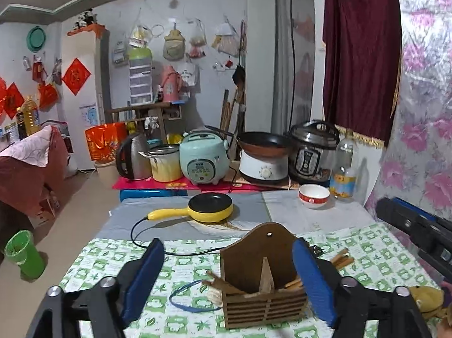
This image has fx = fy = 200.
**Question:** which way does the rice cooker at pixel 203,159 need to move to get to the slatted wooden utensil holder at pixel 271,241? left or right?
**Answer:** right

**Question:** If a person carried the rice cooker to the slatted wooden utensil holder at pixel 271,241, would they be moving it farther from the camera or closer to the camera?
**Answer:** closer

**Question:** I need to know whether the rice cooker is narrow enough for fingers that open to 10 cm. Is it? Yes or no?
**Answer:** no

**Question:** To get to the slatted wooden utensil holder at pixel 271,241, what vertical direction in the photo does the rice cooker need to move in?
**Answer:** down

